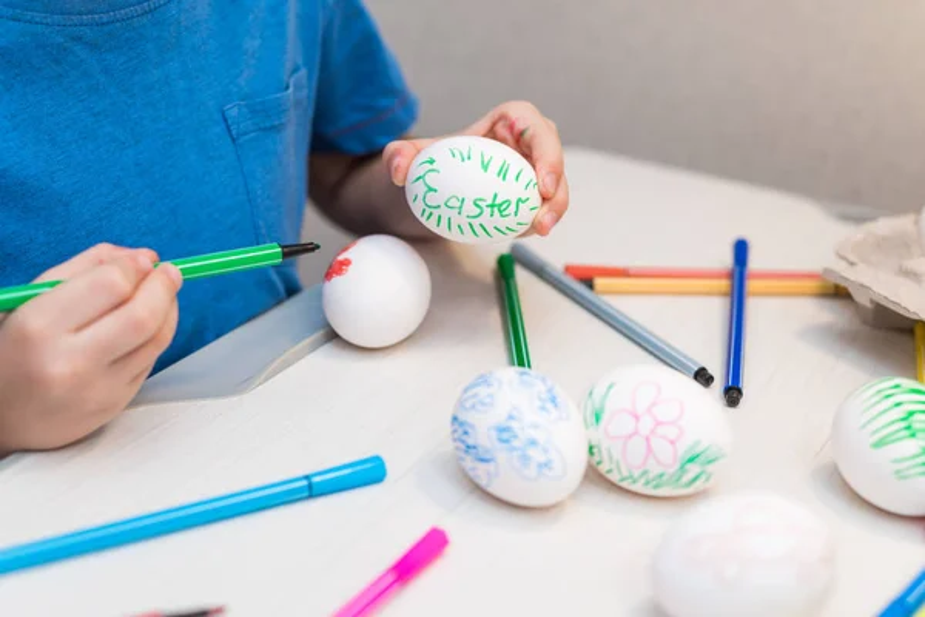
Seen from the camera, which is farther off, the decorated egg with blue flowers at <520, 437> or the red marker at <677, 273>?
the red marker
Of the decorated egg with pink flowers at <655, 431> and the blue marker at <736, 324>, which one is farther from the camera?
the blue marker
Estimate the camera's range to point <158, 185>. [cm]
66.6 cm
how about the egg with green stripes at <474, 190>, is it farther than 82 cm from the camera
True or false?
false
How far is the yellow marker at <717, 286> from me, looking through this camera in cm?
67.9 cm
